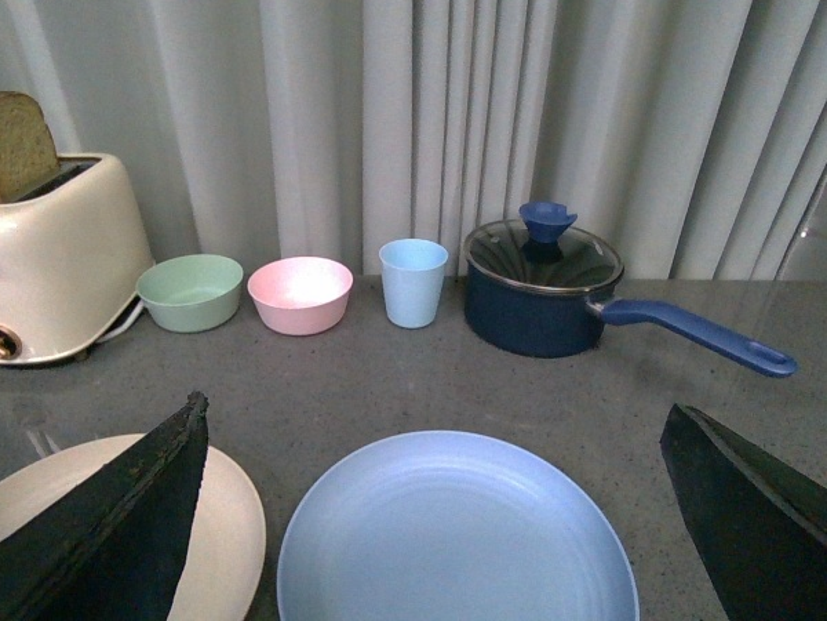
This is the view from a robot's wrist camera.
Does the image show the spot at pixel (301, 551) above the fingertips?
No
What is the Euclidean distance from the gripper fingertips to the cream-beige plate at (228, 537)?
Around 32.6 cm
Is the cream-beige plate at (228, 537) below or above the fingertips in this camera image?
Below
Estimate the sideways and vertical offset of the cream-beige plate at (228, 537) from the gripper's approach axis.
11.6 cm left / 25.7 cm down
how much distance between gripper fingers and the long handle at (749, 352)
Around 43.0 cm
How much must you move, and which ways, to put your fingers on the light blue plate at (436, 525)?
2.7 cm right / 26.8 cm down / 18.1 cm forward
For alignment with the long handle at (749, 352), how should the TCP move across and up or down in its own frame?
27.6 cm right / 18.3 cm down
